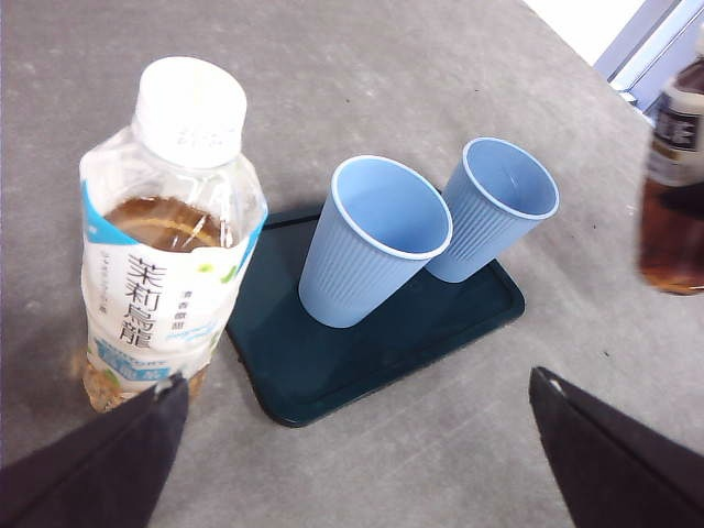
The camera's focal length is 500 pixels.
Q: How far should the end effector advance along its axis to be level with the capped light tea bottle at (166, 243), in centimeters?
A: Approx. 4.9 centimeters.
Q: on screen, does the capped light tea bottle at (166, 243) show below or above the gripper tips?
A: The capped light tea bottle at (166, 243) appears above the gripper tips in the picture.
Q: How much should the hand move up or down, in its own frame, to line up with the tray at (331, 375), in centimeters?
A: You'd move 12.2 centimeters down.
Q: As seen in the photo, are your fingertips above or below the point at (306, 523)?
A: The fingertips appear above the point at (306, 523) in the photo.
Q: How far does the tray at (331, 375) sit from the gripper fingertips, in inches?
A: 9.0 inches.
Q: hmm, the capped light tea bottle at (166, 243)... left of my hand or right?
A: That's left.
